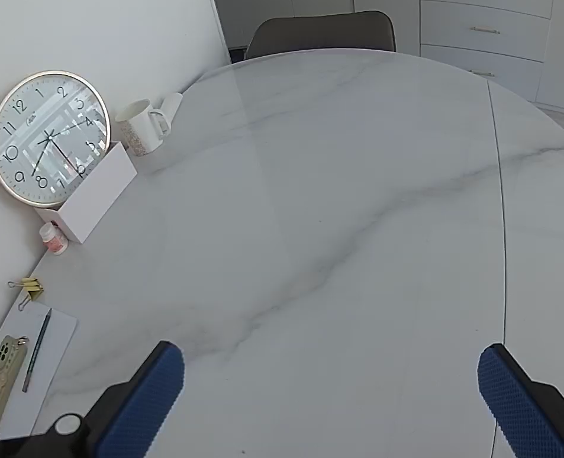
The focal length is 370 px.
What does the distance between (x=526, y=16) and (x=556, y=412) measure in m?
2.110

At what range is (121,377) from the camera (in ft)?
1.286

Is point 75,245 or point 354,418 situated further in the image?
point 75,245

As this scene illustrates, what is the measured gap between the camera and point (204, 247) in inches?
19.83

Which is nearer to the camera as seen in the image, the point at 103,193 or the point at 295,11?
the point at 103,193

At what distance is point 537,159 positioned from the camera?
0.502 metres

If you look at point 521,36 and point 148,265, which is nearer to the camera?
point 148,265

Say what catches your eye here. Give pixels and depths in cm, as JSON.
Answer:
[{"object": "table", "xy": [337, 250], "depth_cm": 45.5}]

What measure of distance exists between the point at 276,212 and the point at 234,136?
0.778 feet

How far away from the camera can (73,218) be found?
0.569m

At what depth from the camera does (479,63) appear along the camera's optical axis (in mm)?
1699

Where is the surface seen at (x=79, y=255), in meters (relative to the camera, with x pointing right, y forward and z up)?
(-0.349, 0.553, -0.040)

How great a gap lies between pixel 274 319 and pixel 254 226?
0.153 meters

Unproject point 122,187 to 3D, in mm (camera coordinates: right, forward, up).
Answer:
(-309, 650, 81)

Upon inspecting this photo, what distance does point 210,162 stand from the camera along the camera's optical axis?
63.7cm

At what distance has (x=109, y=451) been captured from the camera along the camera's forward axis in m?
0.064

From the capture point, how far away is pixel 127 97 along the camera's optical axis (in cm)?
78.6

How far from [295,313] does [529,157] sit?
47.2cm
